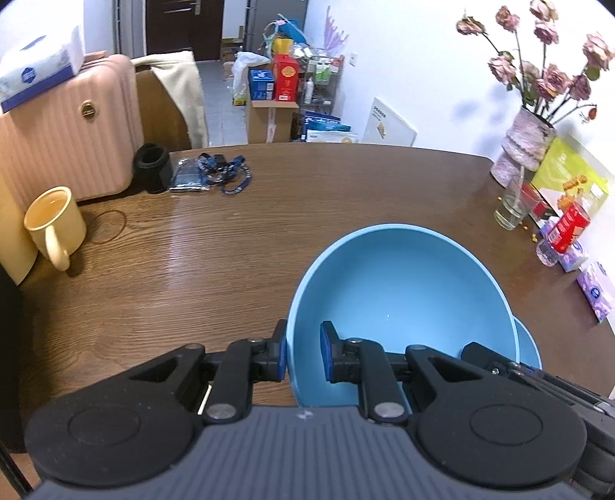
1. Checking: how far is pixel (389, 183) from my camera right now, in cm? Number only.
57.2
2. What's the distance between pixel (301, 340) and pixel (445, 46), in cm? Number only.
129.8
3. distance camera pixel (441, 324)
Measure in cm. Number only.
19.1
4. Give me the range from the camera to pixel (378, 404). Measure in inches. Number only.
2.5
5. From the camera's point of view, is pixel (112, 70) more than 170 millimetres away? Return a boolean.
True
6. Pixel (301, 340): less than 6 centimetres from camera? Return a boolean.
False
